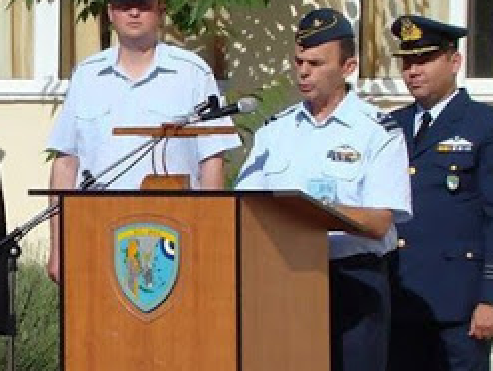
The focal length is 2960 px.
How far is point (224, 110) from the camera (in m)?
9.11
